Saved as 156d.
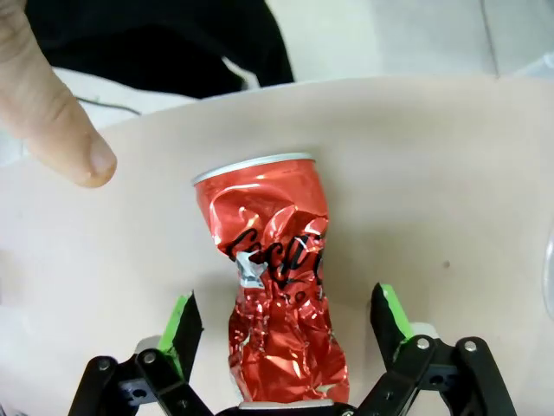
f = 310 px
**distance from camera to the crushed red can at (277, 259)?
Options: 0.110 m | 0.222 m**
0.110 m

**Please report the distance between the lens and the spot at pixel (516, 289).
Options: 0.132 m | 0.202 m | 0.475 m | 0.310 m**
0.132 m

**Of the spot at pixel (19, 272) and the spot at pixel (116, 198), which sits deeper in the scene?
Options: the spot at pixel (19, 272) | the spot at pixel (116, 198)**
the spot at pixel (19, 272)

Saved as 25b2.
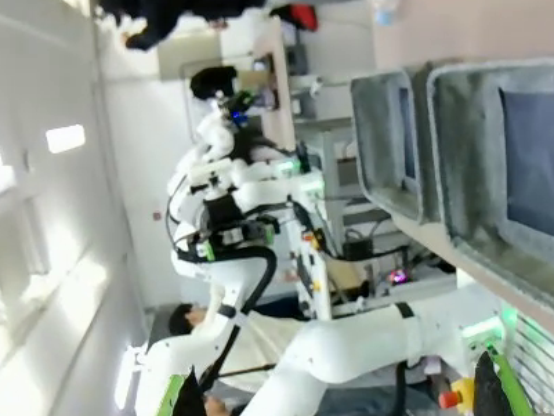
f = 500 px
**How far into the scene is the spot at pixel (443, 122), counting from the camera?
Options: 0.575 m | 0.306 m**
0.575 m

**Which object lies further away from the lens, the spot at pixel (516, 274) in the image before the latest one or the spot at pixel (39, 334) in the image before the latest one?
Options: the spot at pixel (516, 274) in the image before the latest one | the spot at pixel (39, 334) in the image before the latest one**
the spot at pixel (39, 334) in the image before the latest one

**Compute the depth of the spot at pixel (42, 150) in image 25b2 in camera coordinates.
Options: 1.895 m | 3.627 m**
3.627 m

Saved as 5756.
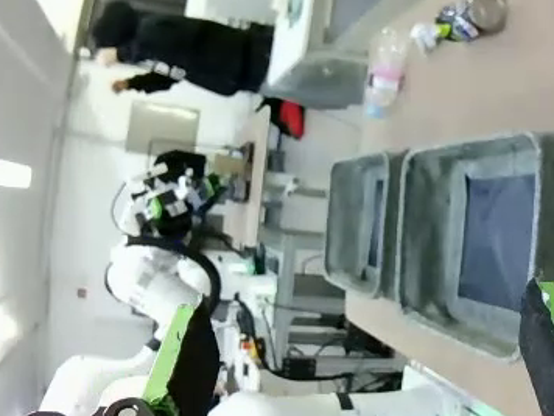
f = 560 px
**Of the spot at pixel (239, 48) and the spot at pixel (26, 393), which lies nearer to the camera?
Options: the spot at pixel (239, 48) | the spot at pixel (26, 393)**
the spot at pixel (239, 48)

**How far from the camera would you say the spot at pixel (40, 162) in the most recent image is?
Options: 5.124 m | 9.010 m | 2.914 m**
5.124 m

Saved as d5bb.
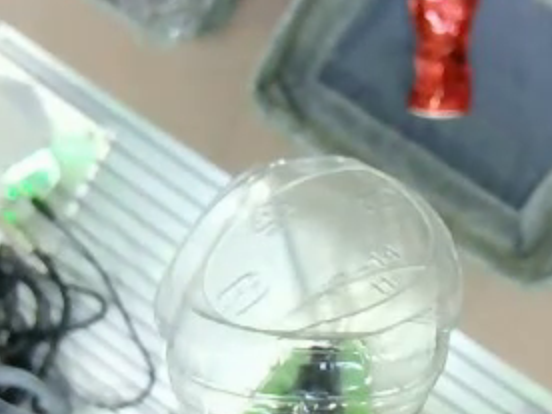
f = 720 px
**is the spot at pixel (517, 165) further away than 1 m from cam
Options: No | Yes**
No

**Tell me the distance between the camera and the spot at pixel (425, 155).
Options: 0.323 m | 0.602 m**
0.602 m

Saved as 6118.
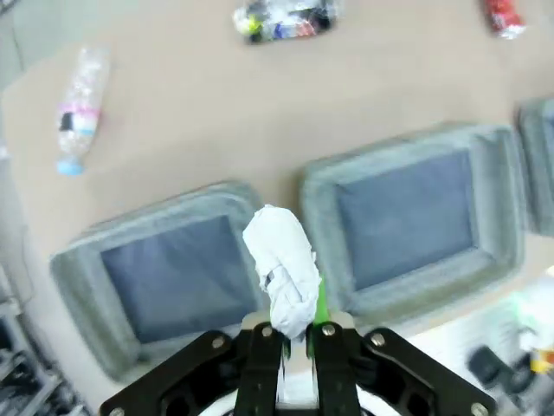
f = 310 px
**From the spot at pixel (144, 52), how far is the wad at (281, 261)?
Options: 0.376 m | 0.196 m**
0.376 m

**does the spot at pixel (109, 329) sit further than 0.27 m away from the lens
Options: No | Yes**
Yes

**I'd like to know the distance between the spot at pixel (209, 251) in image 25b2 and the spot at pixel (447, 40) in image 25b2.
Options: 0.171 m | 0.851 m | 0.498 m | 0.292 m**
0.498 m

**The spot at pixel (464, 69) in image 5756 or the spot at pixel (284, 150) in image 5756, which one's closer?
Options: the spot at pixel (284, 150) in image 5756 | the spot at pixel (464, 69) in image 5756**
the spot at pixel (464, 69) in image 5756

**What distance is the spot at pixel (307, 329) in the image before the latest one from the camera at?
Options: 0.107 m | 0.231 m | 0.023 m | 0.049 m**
0.107 m

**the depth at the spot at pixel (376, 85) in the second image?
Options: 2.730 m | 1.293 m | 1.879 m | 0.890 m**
0.890 m

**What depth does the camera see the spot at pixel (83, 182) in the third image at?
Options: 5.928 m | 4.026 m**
5.928 m

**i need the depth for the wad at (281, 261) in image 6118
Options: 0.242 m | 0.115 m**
0.115 m

